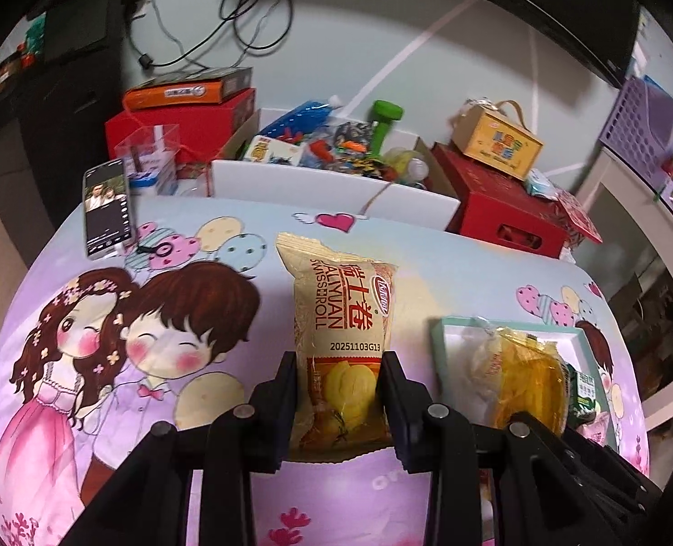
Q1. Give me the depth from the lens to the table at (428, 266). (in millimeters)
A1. 364mm.

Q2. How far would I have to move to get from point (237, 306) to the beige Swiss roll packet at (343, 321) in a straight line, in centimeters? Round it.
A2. 19cm.

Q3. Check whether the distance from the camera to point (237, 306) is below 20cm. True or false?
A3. False.

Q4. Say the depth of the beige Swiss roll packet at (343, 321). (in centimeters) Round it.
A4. 11cm.

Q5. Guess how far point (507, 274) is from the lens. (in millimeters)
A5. 395mm.

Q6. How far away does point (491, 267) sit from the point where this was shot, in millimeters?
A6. 399mm.

